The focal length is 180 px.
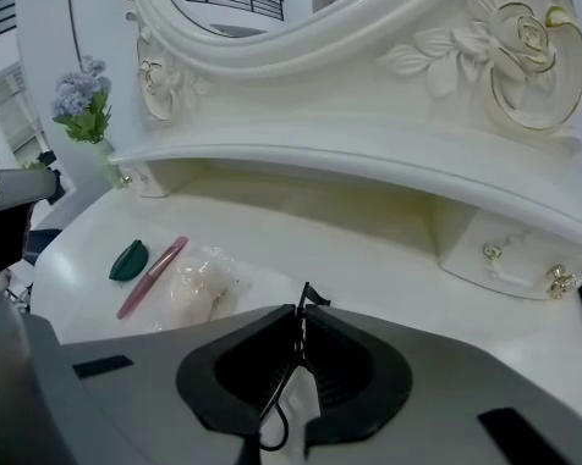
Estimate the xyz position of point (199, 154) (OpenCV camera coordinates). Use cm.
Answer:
(-8.5, -7.0, 15.4)

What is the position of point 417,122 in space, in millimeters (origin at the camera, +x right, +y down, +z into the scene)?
(123, -106, 137)

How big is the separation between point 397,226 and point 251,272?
0.482 ft

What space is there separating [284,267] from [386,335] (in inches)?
4.06

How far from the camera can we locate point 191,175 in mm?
309

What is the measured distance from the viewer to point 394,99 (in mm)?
139

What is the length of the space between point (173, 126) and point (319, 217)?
0.35 metres

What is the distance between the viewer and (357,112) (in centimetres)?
16.3

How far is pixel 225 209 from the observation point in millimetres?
231

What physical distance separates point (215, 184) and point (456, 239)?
30.8 cm

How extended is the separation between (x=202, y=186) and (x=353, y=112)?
250 millimetres

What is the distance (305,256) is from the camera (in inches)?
6.42

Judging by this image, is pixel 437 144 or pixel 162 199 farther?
pixel 162 199

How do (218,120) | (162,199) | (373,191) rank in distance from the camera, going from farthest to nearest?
1. (162,199)
2. (218,120)
3. (373,191)

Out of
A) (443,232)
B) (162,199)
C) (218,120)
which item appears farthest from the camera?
(162,199)

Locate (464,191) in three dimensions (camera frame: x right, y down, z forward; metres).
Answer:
(0.083, -0.018, 0.066)

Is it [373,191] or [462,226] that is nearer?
[462,226]

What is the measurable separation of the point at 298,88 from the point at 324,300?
0.22 m

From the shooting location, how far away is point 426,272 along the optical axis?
12.9 centimetres

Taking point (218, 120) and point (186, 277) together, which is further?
point (218, 120)

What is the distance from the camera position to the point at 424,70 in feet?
0.35

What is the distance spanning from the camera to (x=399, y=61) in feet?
0.37

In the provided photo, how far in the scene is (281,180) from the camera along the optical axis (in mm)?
257
